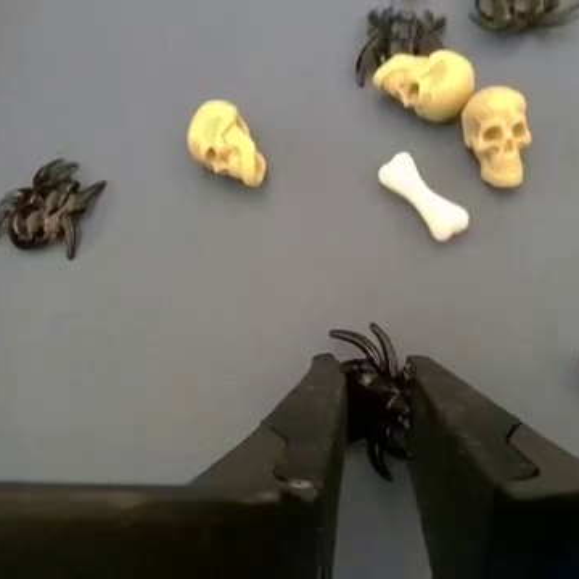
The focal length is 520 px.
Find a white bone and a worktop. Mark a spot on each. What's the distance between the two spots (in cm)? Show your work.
White bone: pixel (423, 195), depth ~ 12.4 cm
Worktop: pixel (28, 370), depth ~ 12.2 cm
Offset in the image plane ~ 10.3 cm
Depth offset = 12.4 - 12.2 = 0.2 cm
Total distance = sqrt(offset in the image plane**2 + depth offset**2) = sqrt(10.3**2 + 0.2**2) = 10.3 cm
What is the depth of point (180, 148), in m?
0.141
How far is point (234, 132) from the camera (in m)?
0.126
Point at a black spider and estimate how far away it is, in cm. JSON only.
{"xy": [373, 401], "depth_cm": 10.7}
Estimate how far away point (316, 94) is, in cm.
14.3
